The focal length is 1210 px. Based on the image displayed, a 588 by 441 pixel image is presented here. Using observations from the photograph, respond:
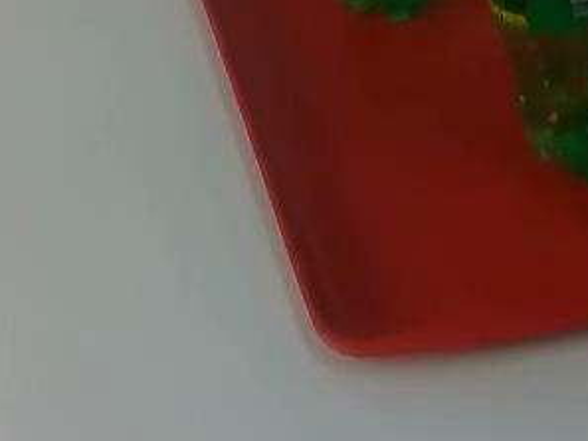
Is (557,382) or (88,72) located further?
(88,72)

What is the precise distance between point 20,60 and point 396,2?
19.1 cm

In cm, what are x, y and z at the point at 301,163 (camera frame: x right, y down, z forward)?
(0.4, -2.6, 54.1)

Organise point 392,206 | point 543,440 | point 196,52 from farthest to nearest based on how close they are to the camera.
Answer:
point 196,52 → point 392,206 → point 543,440

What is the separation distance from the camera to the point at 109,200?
55.0 centimetres

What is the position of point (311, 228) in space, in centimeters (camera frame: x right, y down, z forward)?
(0.8, 0.3, 51.3)

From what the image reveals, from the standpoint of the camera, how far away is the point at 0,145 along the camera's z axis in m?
0.58

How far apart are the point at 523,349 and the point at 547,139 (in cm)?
9.3

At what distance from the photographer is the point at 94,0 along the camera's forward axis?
0.64 metres

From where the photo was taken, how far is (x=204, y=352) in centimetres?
48.8

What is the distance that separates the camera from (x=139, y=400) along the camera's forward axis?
0.48 meters

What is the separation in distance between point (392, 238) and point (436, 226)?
0.02 metres

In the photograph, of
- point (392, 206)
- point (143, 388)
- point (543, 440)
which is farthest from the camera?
point (392, 206)

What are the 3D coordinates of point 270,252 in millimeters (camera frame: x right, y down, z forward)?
(-10, 13, 517)

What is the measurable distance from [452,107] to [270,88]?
3.44 inches

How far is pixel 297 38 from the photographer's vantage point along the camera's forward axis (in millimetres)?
598

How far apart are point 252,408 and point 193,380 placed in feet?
0.09

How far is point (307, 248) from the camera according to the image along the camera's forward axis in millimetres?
504

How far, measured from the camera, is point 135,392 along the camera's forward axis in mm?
482

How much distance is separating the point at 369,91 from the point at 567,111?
0.11 metres

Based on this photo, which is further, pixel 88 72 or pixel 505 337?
pixel 88 72

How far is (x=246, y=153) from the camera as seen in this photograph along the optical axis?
55.5 cm
